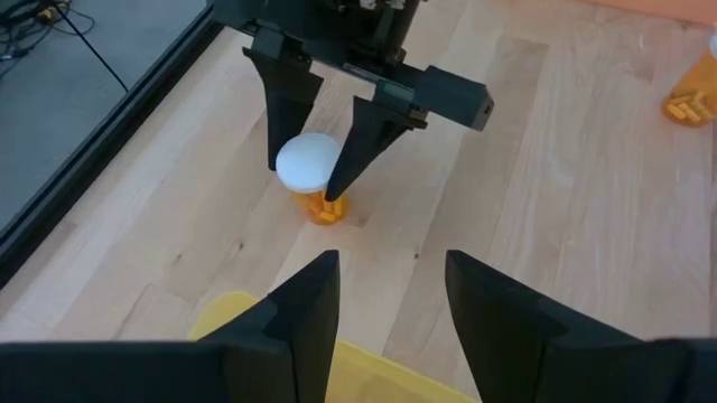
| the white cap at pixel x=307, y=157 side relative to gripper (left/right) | left |
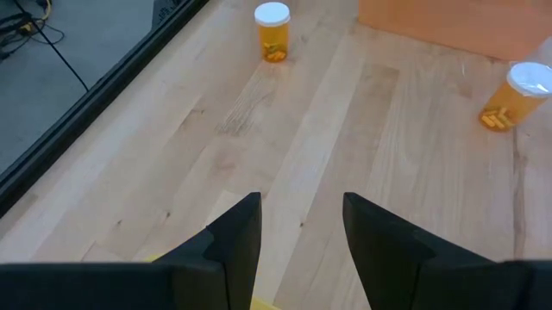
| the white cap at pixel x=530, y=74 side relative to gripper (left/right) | right |
